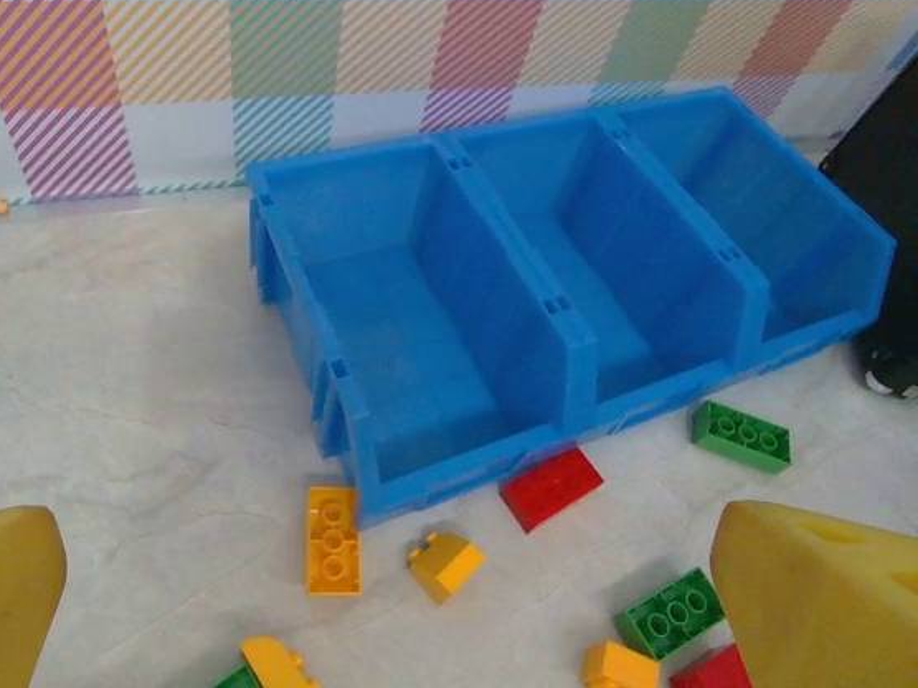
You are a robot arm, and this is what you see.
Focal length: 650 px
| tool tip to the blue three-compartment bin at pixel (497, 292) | 36.2 cm |
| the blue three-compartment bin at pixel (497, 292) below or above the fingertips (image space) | above |
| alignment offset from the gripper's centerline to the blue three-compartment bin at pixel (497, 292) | 8.0 cm right, 12.2 cm down |
